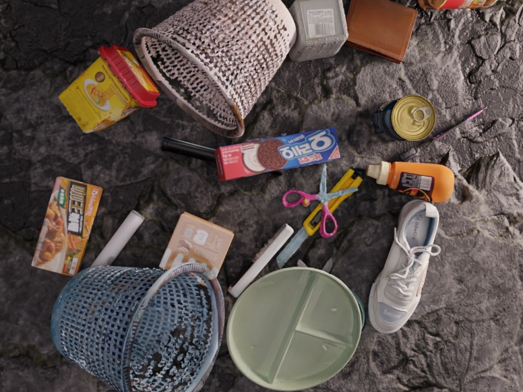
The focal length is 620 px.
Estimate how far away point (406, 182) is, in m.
1.05
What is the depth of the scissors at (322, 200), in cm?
107.3
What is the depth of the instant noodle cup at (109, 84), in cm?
100.8
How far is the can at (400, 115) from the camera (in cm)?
105.7
